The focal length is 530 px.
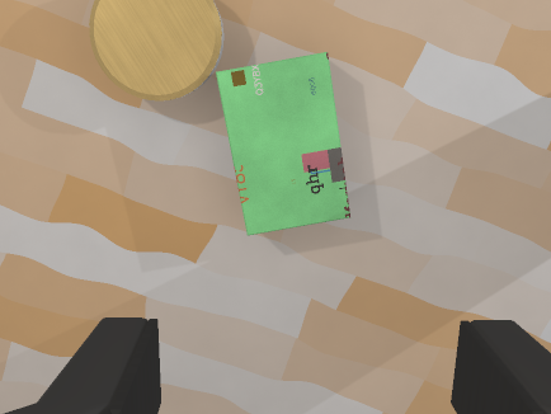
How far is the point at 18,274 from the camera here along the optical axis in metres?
0.407

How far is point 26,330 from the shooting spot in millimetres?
419

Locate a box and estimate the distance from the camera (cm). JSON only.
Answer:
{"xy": [285, 142], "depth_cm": 35.1}

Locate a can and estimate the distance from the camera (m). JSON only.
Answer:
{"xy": [156, 32], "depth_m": 0.334}

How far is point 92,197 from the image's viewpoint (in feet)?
1.293

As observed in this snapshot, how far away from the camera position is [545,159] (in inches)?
15.88

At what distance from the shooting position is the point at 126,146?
386 mm

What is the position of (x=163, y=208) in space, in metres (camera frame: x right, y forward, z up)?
(-0.086, 0.399, -0.001)

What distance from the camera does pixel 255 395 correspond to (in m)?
0.444

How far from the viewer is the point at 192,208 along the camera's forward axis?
400mm

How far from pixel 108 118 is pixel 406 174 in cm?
22.5

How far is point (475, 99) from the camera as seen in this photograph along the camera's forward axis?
38.9 cm

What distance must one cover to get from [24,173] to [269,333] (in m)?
0.226

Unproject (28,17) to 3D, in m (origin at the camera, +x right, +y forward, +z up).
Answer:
(-0.170, 0.360, 0.131)
